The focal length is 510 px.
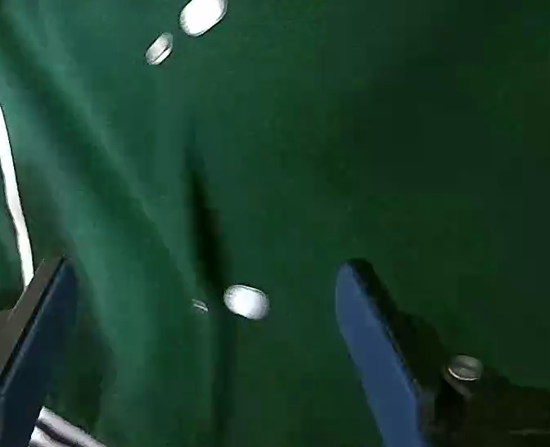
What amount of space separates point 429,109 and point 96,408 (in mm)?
263

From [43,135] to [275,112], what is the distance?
0.147m

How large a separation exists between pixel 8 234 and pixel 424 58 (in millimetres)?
286

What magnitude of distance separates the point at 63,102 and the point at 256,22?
127mm

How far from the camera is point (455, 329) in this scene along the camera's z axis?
0.168 meters

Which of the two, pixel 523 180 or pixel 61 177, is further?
pixel 61 177

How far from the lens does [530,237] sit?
148 millimetres

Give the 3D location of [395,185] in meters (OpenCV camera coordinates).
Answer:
(0.041, -0.012, 0.165)

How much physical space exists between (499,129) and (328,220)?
0.227 ft

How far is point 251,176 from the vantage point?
0.192 meters

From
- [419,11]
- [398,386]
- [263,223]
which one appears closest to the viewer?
[398,386]

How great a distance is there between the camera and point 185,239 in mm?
213

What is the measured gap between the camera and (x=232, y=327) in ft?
0.713

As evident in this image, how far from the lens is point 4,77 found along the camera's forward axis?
260mm

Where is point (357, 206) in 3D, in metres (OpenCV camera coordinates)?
(0.029, -0.005, 0.175)

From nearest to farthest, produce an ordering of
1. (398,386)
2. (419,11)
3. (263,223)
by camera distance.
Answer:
(398,386), (419,11), (263,223)

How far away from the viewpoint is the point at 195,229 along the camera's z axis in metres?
0.211

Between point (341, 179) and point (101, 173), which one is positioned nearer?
point (341, 179)

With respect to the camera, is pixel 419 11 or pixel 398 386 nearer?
pixel 398 386

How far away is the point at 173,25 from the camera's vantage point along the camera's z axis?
19.4cm

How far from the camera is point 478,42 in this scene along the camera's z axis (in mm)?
138

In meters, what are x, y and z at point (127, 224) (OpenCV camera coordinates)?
(-0.072, 0.002, 0.237)

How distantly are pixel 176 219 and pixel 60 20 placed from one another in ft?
0.414
